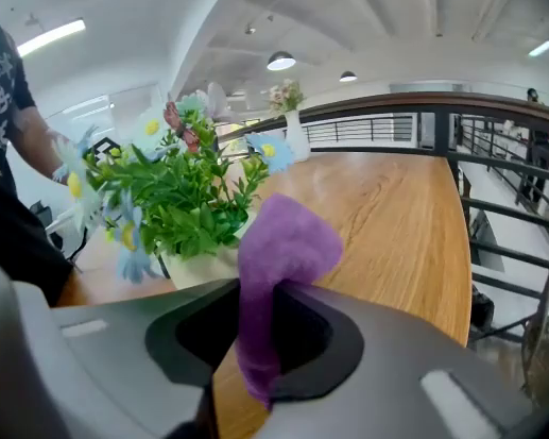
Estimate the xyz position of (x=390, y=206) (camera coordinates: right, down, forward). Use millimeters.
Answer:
(189, -17, 235)

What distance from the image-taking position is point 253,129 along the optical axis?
41.50 inches

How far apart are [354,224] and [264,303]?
6.74 inches

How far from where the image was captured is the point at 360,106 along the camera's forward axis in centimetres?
49.8

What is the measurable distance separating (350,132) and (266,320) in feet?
22.295

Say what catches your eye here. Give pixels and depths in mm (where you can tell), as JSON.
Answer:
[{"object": "cream pot", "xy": [199, 267]}, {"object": "purple cloth", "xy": [281, 249], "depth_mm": 107}]

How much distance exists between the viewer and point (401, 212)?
21.5 centimetres

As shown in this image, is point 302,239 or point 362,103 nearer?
point 302,239

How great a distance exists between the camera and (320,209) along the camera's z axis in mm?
274

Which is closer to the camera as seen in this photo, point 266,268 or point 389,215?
point 266,268

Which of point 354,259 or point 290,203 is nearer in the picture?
point 290,203

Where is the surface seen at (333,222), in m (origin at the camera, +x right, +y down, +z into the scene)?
(0.088, 0.006, 0.232)

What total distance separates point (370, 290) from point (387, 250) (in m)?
0.060

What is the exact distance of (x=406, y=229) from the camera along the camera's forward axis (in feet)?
0.598

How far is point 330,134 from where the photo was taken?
572.5 cm

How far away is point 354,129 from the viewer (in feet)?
16.935

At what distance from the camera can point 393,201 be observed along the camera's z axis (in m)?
0.245

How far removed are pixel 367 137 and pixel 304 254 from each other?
21.642 ft
